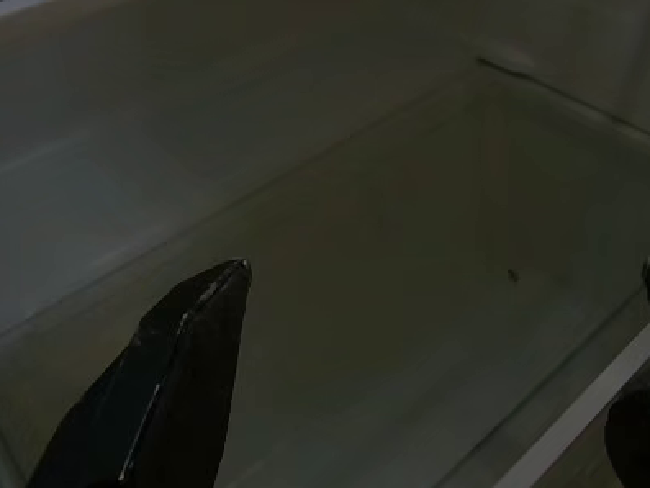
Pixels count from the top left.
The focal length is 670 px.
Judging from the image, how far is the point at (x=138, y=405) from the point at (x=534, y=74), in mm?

about 476 millimetres

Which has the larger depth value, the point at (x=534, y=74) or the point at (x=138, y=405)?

the point at (x=534, y=74)

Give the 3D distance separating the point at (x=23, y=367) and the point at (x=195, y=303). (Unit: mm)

about 350 millimetres

